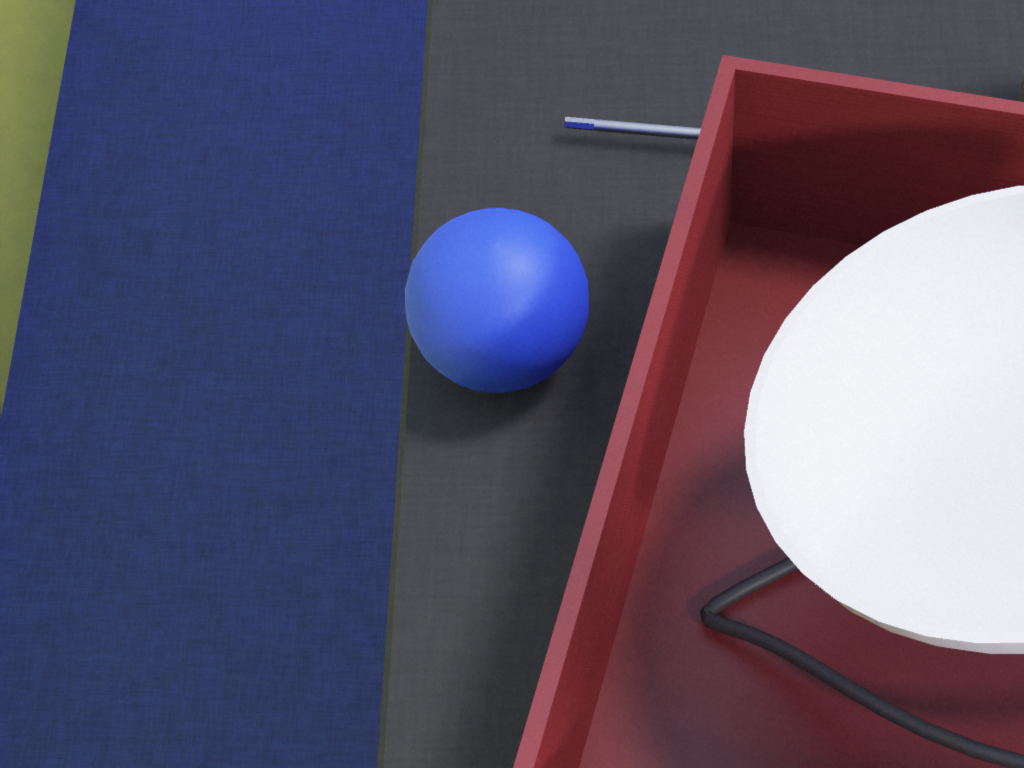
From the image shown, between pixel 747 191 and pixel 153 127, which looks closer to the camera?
pixel 747 191

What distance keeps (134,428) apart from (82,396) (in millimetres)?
46

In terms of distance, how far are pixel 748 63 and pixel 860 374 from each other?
112 millimetres

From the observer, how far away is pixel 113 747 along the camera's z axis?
1567mm

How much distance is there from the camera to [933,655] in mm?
751

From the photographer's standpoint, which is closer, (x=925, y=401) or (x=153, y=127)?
(x=925, y=401)

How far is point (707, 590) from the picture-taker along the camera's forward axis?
30.21 inches

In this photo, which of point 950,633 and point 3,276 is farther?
point 3,276

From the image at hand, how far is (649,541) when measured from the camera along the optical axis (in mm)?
779

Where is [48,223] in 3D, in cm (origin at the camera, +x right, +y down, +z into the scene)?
(-32.2, -11.2, 181.8)

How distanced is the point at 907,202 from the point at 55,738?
35.13 inches

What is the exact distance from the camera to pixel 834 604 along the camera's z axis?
2.502 ft

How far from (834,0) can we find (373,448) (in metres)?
0.821

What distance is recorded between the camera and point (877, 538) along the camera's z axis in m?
0.715

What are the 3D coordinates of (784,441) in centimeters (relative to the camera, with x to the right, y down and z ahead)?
(7.5, 1.6, 72.2)

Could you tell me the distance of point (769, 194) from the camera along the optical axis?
0.835 meters

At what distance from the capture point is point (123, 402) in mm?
1722

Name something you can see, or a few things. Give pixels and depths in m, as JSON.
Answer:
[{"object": "ball", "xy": [496, 300], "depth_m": 0.775}]
